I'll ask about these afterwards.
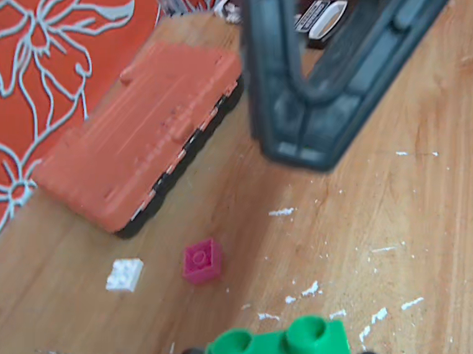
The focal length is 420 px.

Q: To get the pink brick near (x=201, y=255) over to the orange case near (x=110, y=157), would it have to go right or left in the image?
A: left
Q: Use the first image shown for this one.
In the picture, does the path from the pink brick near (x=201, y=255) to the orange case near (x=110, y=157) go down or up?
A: up
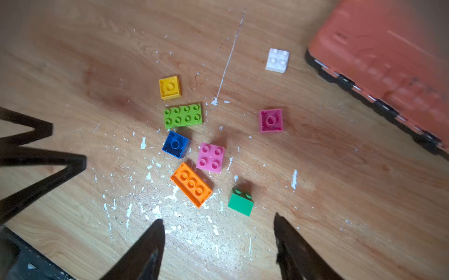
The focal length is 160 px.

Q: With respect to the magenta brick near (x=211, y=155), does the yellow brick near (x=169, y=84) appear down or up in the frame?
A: up
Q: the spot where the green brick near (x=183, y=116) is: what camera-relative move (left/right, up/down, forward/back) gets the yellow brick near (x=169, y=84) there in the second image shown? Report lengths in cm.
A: right by 2.6 centimetres / down by 5.2 centimetres / back by 0.7 centimetres
